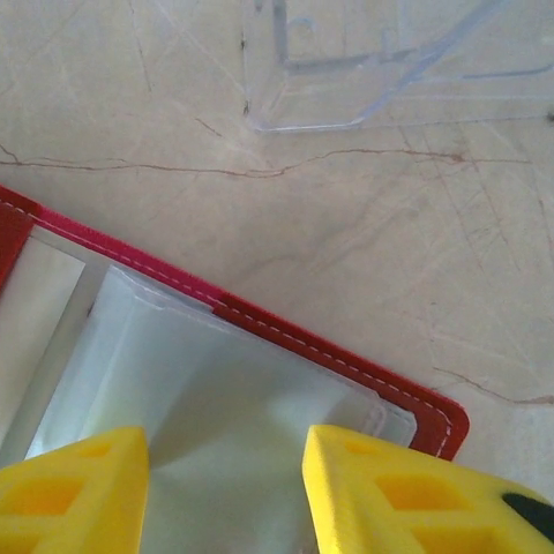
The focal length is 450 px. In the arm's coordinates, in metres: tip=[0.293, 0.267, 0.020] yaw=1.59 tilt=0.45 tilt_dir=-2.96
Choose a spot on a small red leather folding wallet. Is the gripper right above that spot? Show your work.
Small red leather folding wallet: at (72, 335)
Going straight down, the gripper lands at: (228, 443)
Gap right in the picture ≈ -0.035 m
Gap up in the picture ≈ 0.023 m
Picture right, in the arm's axes = (cos(yaw), sin(yaw)) = (cos(1.59), sin(1.59)) = (-0.019, 1.000)
Picture up, in the arm's axes = (-sin(yaw), cos(yaw)) = (-1.000, -0.019)
Move = gap right × picture right + gap up × picture up = -0.035 × (-0.019, 1.000) + 0.023 × (-1.000, -0.019) = (-0.022, -0.035) m
Target = tip + move = (0.293, 0.267) + (-0.022, -0.035) = (0.271, 0.232) m
Distance to move = √((-0.022)² + (-0.035)²) = 0.041 m
Lined up (within 0.02 m)? 0.041 ≥ 0.02, so no
